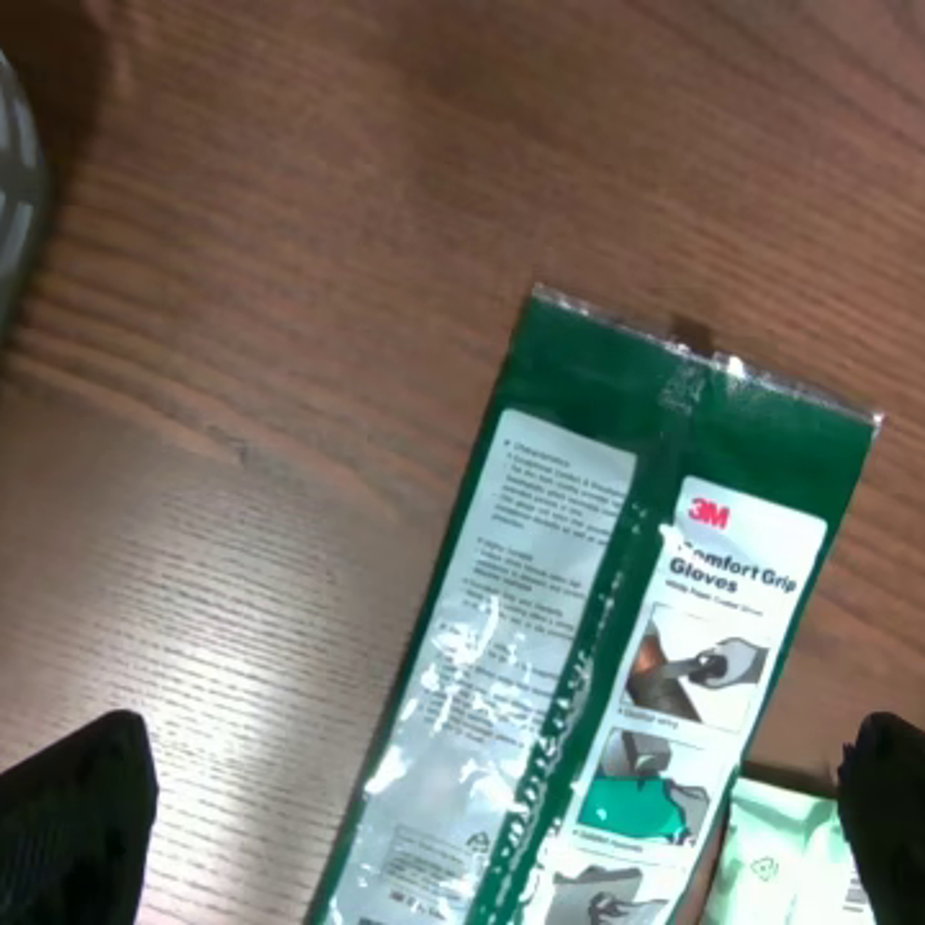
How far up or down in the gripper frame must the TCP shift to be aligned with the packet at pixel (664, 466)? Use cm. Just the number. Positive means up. -6.0
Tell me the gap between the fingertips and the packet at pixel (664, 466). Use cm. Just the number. 21.5
